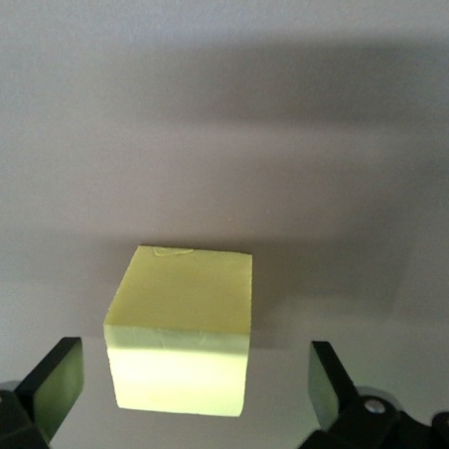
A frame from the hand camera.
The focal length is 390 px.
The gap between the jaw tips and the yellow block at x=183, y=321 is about 19mm.
